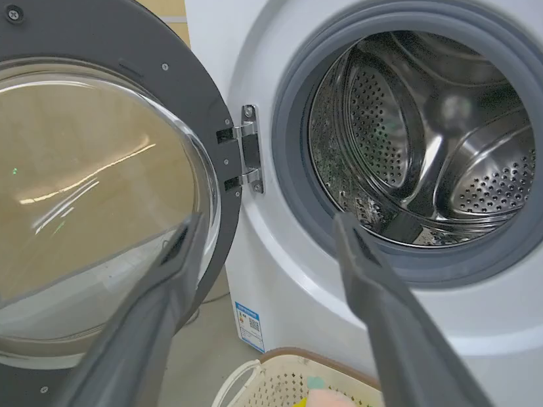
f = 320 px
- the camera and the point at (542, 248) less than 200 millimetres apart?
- no
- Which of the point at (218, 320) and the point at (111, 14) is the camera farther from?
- the point at (218, 320)
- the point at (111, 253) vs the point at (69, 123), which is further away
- the point at (111, 253)
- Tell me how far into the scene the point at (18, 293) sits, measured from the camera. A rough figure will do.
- around 371 millimetres
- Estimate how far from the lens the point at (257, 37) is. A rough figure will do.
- around 427 millimetres
